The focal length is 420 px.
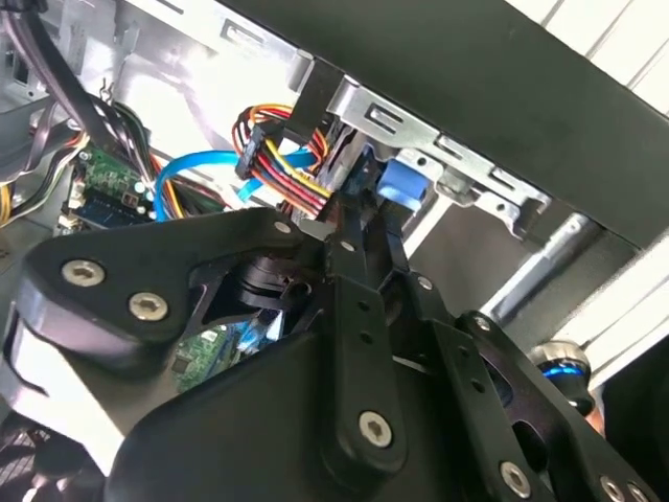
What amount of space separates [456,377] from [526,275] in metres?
0.09

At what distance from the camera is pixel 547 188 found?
0.13m

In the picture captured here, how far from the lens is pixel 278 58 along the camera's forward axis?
0.389ft

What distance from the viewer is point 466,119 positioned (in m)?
0.12

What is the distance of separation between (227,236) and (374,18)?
69mm

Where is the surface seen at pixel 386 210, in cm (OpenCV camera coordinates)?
(2.0, -1.4, 15.6)

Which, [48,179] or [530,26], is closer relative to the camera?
[530,26]

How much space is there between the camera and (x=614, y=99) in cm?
11.8

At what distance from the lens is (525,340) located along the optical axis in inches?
6.60

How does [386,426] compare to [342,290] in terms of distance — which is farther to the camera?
[342,290]

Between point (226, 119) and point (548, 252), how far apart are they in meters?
0.23

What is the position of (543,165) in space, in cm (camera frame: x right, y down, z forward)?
(6.6, -2.6, 12.9)

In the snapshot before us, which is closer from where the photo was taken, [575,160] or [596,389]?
[575,160]

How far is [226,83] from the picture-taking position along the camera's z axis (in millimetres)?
284

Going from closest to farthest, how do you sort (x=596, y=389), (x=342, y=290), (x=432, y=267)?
(x=342, y=290), (x=432, y=267), (x=596, y=389)

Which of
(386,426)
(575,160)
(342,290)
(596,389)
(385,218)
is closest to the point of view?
(386,426)

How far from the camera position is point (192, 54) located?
0.900 feet

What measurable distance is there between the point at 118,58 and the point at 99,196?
0.13 m

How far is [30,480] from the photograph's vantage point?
323 mm

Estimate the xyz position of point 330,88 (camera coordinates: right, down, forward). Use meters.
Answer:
(0.000, -0.048, 0.123)

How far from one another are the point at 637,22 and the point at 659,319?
0.27 metres

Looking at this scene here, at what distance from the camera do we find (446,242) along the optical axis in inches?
10.58
